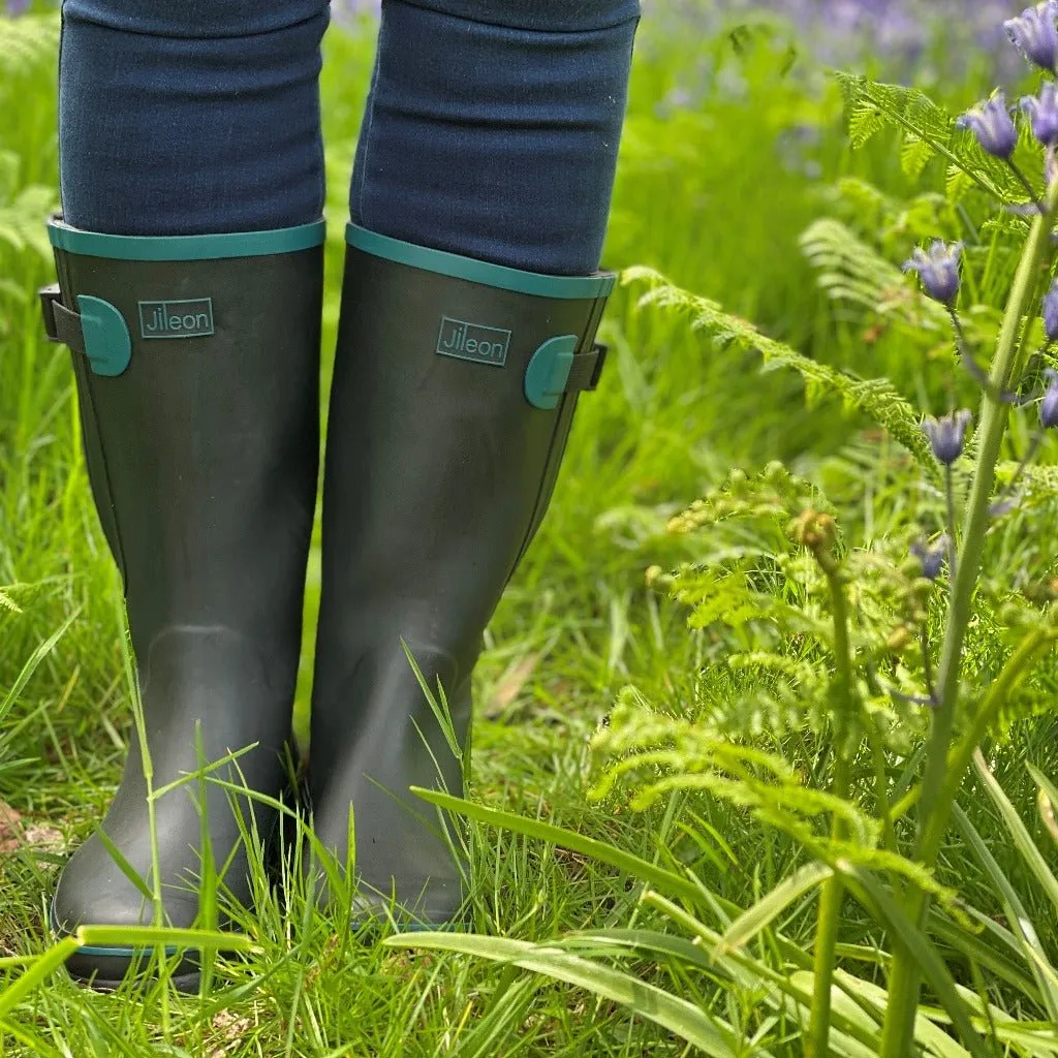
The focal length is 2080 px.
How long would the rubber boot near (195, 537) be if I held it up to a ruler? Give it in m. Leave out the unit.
0.377
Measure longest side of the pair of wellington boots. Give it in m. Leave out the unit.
0.393
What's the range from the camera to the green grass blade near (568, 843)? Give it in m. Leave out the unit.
0.873
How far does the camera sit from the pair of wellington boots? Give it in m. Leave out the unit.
1.072
